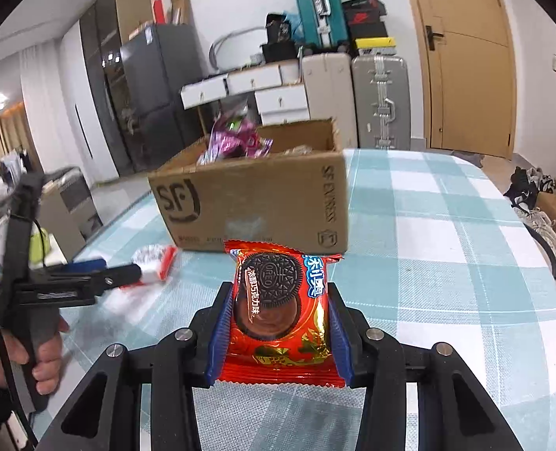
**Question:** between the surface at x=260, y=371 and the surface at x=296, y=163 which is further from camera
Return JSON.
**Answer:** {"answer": "surface at x=296, y=163"}

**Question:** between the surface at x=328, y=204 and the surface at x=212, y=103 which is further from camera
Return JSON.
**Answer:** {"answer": "surface at x=212, y=103"}

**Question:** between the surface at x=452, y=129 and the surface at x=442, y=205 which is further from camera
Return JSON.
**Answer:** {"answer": "surface at x=452, y=129"}

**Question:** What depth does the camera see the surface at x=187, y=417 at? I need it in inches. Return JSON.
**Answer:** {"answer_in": 1.7}

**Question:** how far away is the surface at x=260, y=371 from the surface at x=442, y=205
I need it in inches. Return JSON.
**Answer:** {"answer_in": 12.0}

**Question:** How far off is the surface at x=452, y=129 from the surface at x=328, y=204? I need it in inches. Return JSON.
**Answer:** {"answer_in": 81.6}

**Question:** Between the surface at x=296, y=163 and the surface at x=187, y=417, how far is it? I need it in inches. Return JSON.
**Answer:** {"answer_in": 6.8}

